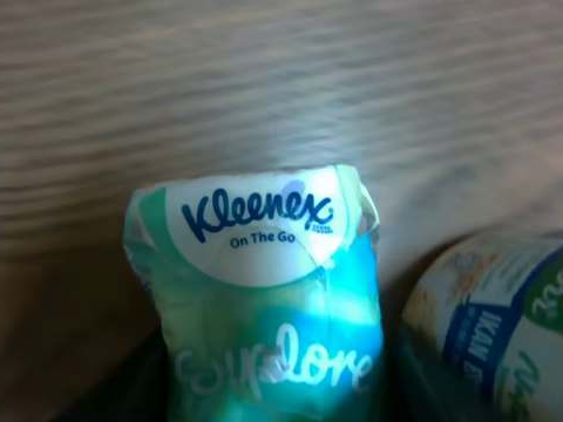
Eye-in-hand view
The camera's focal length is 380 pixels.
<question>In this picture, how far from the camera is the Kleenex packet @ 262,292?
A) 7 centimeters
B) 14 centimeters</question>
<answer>A) 7 centimeters</answer>
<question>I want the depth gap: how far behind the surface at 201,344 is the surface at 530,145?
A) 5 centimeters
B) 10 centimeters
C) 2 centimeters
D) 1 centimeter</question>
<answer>A) 5 centimeters</answer>
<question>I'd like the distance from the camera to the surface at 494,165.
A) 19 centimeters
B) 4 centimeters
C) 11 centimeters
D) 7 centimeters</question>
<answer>C) 11 centimeters</answer>
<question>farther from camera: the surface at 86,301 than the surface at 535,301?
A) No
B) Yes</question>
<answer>B) Yes</answer>
